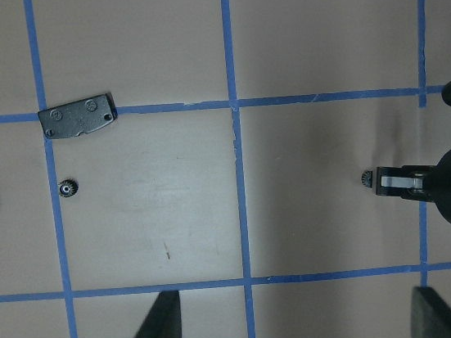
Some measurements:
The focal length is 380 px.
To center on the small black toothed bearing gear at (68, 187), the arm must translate left.
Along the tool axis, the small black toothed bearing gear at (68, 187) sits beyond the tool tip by 320 mm.
